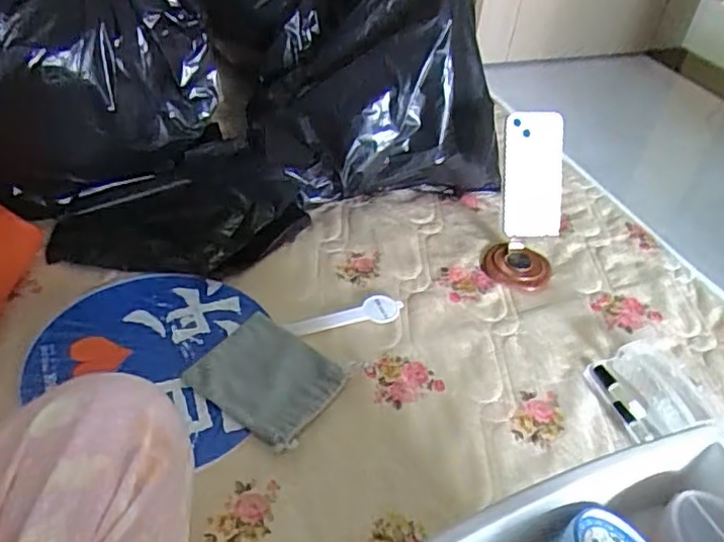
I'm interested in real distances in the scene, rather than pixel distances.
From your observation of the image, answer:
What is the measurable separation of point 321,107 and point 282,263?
22.9 cm

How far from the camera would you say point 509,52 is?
2.271 meters

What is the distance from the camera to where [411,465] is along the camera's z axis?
23.53 inches

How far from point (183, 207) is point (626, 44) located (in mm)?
2250

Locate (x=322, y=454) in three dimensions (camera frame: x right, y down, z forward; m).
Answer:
(-0.038, 0.173, 0.596)

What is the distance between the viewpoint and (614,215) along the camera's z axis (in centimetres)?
93.0

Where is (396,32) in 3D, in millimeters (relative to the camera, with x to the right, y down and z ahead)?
(49, -331, 878)

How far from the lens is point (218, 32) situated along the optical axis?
101.4cm

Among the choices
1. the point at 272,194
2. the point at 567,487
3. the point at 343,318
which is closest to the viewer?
the point at 567,487

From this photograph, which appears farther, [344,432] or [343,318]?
[343,318]

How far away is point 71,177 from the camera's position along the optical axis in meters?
0.806

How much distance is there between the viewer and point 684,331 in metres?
0.756

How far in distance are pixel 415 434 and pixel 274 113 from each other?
50.0 cm

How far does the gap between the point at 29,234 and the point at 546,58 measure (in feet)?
6.716

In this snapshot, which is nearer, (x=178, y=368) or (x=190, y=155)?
(x=178, y=368)

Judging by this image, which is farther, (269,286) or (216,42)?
(216,42)

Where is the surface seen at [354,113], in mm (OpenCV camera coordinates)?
(-10, -212, 851)

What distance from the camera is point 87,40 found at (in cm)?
71.4

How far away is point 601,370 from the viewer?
69.1cm

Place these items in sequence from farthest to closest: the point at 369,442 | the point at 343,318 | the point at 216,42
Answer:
the point at 216,42
the point at 343,318
the point at 369,442

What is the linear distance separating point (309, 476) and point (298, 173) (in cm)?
45.1

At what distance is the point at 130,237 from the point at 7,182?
17.4 centimetres

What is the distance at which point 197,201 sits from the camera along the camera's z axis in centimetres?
87.2
